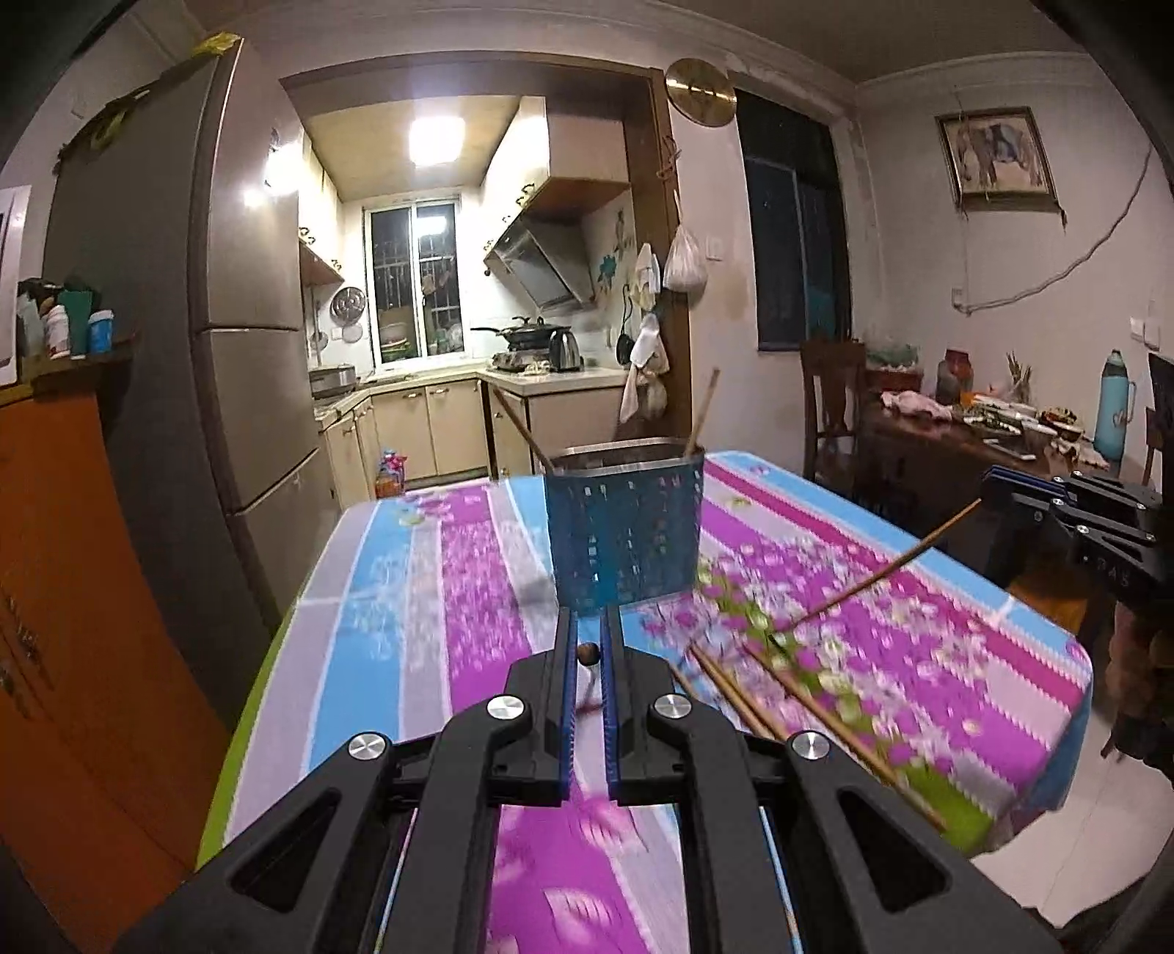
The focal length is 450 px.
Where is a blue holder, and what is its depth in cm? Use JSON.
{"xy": [624, 536], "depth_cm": 39.8}
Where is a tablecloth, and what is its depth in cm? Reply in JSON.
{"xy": [470, 588], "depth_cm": 47.4}
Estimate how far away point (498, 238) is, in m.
2.469
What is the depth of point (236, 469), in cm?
66.3
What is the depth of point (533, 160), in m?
1.627
